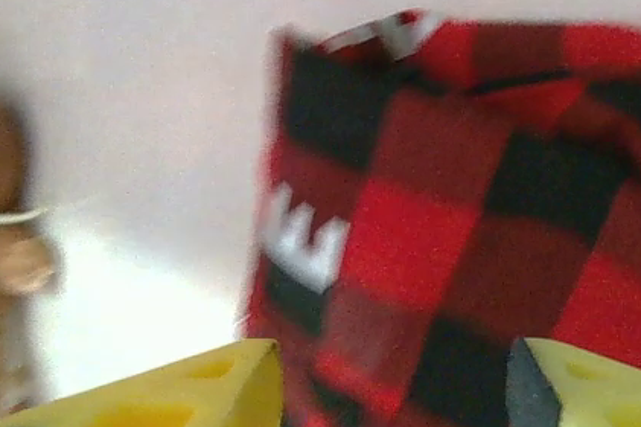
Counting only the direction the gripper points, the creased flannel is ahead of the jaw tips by eight centimetres.
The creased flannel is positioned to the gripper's right.
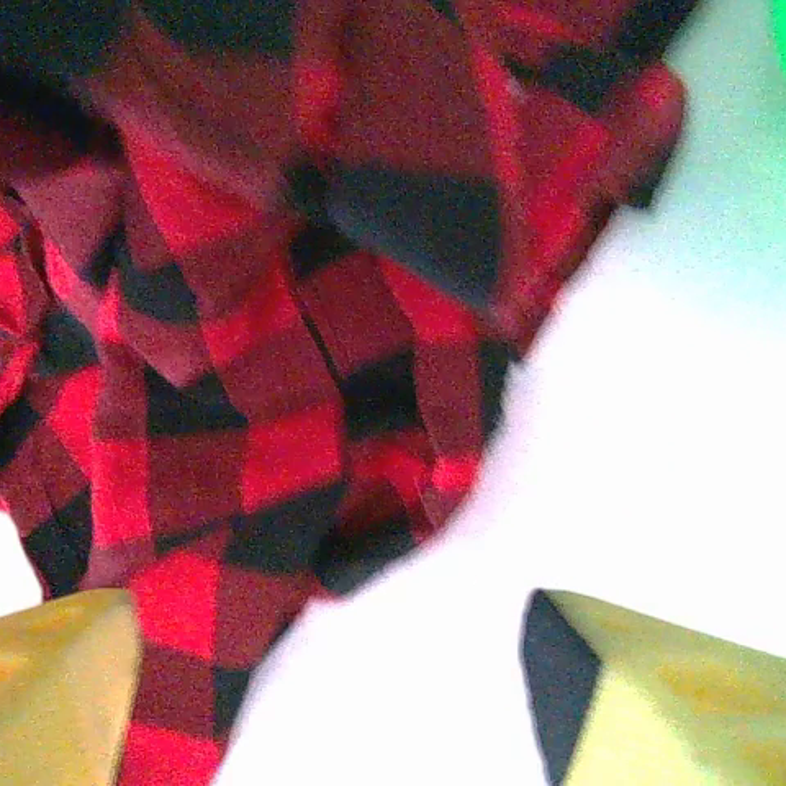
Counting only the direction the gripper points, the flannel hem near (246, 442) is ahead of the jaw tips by fourteen centimetres.
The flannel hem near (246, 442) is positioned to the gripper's left.
